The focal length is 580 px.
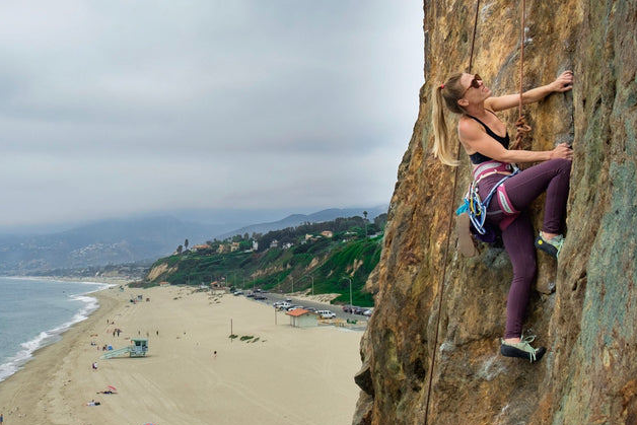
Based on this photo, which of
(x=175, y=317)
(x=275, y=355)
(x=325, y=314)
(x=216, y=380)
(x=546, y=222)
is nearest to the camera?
(x=546, y=222)

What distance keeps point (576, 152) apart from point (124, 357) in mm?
45125

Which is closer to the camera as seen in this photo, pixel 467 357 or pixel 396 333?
pixel 467 357

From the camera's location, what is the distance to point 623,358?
121 inches

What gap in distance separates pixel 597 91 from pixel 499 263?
1880 millimetres

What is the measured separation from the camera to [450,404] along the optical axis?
17.5 ft

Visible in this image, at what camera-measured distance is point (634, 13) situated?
3.28 meters

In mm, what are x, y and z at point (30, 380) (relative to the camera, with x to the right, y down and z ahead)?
(-18942, 11139, 36366)

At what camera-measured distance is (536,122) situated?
5.31m

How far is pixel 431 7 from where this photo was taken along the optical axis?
8299mm

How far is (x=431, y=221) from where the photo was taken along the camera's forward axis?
6.63 m

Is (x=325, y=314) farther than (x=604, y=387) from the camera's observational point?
Yes

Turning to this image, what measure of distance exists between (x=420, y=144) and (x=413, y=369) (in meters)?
2.83

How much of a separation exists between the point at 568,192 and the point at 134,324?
70.5 metres

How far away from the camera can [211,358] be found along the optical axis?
139ft

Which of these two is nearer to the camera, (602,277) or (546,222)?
(602,277)

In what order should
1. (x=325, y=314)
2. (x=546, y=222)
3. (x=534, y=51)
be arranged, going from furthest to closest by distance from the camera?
(x=325, y=314) → (x=534, y=51) → (x=546, y=222)

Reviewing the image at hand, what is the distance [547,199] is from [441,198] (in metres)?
1.97

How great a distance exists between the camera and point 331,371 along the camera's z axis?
3481 cm

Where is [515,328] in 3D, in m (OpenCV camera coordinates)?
(1.49, 0.89, 4.75)

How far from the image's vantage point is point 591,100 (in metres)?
3.93

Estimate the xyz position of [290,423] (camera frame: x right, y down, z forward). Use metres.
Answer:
(-1.27, 9.11, 25.26)

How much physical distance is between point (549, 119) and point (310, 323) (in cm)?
5247
